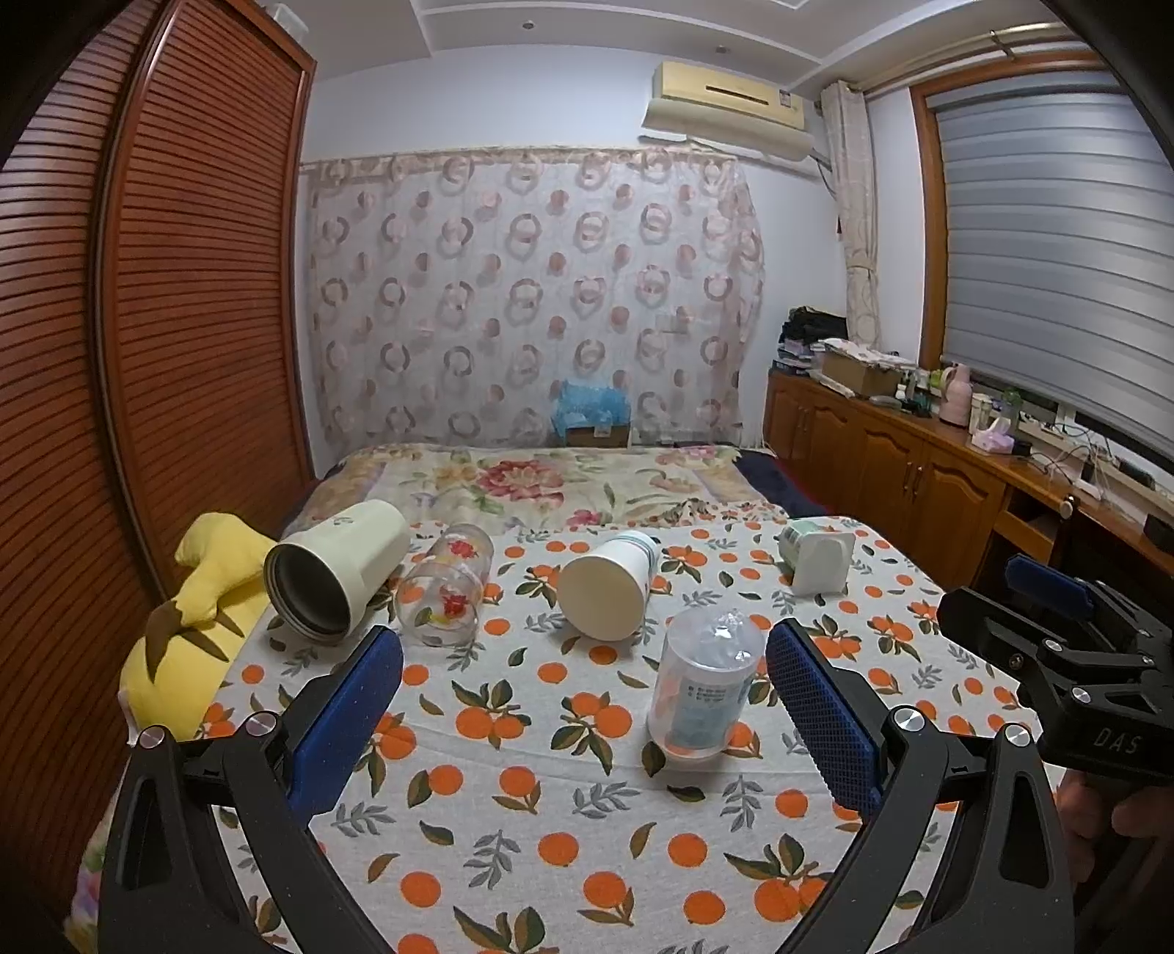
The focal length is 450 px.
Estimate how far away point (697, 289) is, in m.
2.040
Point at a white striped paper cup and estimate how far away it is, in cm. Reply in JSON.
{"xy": [610, 584], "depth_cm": 32.4}
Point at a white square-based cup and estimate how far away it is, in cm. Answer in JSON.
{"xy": [815, 558], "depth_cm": 38.1}
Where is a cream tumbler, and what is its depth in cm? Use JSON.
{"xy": [334, 566], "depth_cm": 28.9}
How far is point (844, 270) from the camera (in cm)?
205.5
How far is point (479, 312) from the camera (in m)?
1.995
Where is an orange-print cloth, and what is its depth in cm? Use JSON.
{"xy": [514, 808], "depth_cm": 20.7}
